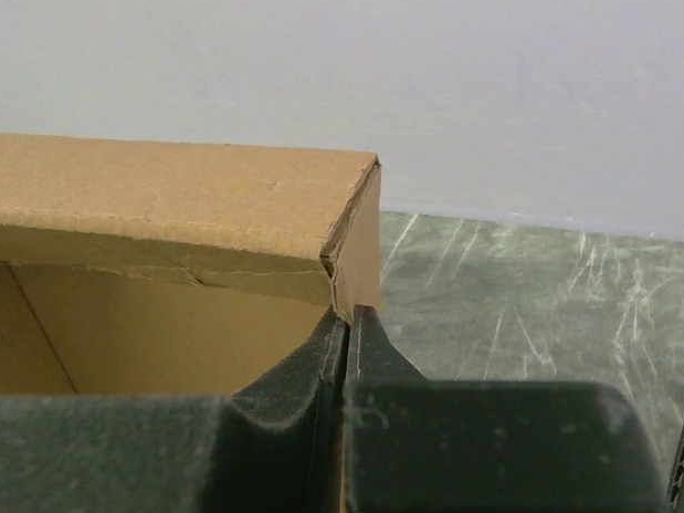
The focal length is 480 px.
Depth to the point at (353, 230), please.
13.7 centimeters

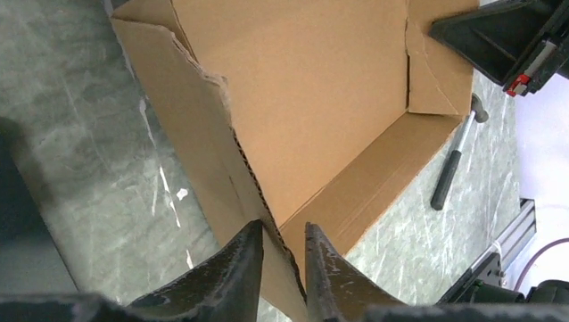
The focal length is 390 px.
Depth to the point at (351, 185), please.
31.8 centimeters

